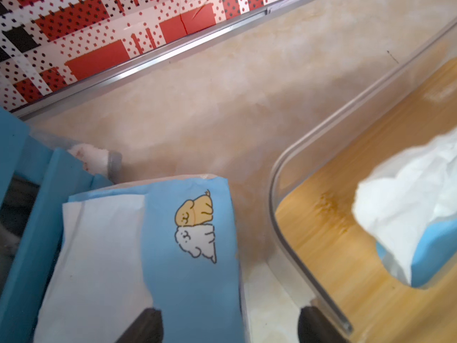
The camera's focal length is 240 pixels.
the tissue paper at x=412, y=192 sideways correction (inches) ... right by 3
the tissue paper at x=412, y=192 depth along approach from fingertips (inches) ... 1
